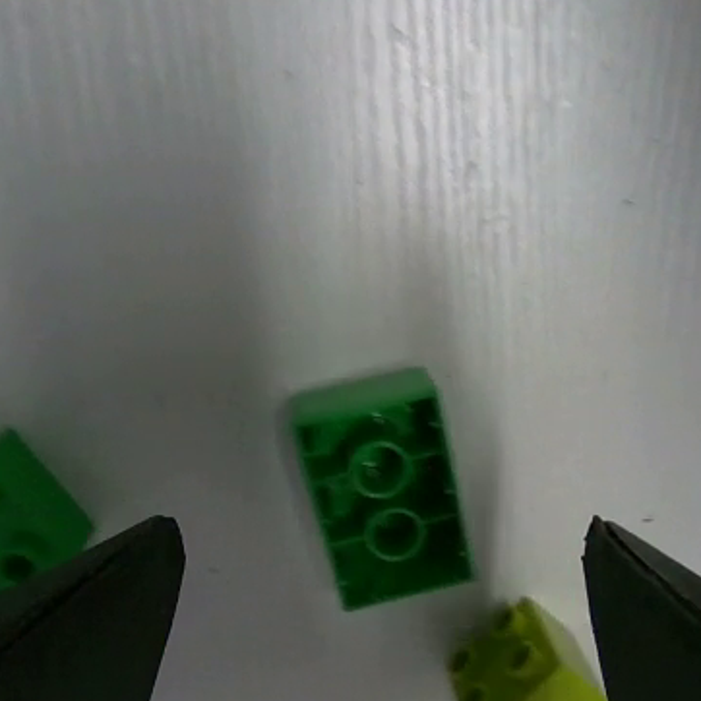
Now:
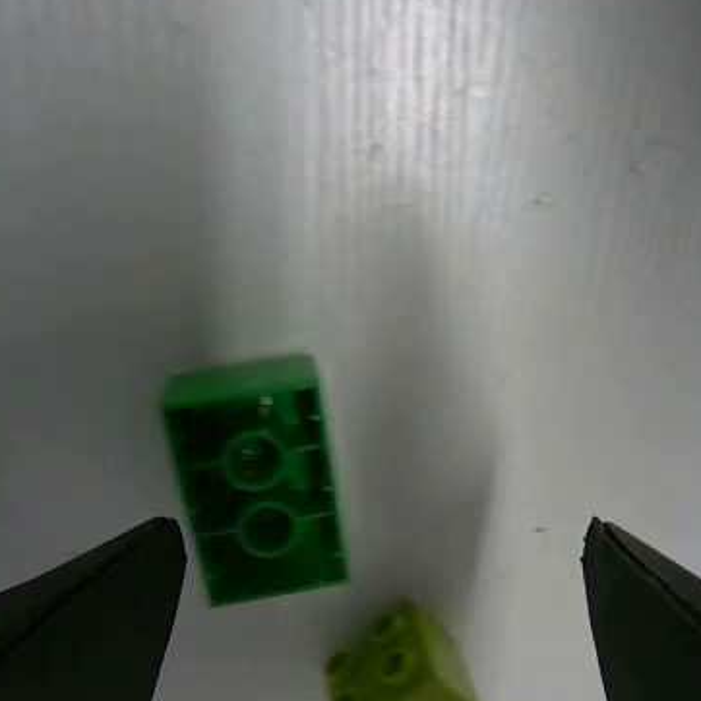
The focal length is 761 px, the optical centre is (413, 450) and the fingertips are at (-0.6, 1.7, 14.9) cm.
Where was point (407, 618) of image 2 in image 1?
[526, 613]
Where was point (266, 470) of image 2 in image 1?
[391, 478]
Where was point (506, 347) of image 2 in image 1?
[607, 344]
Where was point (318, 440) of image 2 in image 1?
[438, 446]
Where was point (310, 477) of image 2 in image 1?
[432, 482]
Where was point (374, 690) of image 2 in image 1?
[501, 684]
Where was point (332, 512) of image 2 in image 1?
[454, 514]
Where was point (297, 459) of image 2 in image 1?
[419, 466]
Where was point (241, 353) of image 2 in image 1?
[359, 369]
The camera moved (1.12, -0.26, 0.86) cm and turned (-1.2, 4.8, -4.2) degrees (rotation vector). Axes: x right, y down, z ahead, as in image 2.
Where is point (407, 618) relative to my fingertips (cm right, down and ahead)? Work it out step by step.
Match in image 1: (526, 613)
Lens distortion: small
Without the rotation = (526, 613) rotated by (1.2, -4.8, 4.2) degrees = (450, 601)
Parallax in x = 450 - 407 = 43 px
Pixels from centre = 450 - 413 = 37 px
Depth = (focal length * move right - pixels from centre * move ahead) / parallax = (761 * 1.12 - 37 * 0.86) / 43 = (852.32 - 31.82) / 43 = 820.5 / 43 = 19.1 cm
Right of the camera = (x - centre x) * depth / focal length = (407 - 413) * 19.1 / 761 = -0.2 cm
Down from the camera = (y - centre y) * depth / focal length = (618 - 450) * 19.1 / 761 = 4.2 cm
Offset = (right, down, depth) - fingertips = (-0.2, 4.2, 19.1) - (-0.6, 1.7, 14.9) = (0.4, 2.5, 4.2) cm
Between the fingers? no
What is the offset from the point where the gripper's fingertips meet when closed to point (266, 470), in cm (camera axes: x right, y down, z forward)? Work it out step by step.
Match in image 1: (391, 478)
Lens distortion: small
Without the rotation = (391, 478) rotated by (1.2, -4.8, 4.2) degrees = (326, 458)
Parallax in x = 326 - 266 = 60 px
Pixels from centre = 326 - 413 = -87 px
Depth = (focal length * move right - pixels from centre * move ahead) / parallax = (761 * 1.12 - (-87) * 0.86) / 60 = (852.32 - (-74.82)) / 60 = 927.14 / 60 = 15.5 cm
Right of the camera = (x - centre x) * depth / focal length = (266 - 413) * 15.5 / 761 = -3.0 cm
Down from the camera = (y - centre y) * depth / focal length = (470 - 450) * 15.5 / 761 = 0.4 cm
Offset = (right, down, depth) - fingertips = (-3.0, 0.4, 15.5) - (-0.6, 1.7, 14.9) = (-2.4, -1.3, 0.6) cm
Between the fingers? maybe
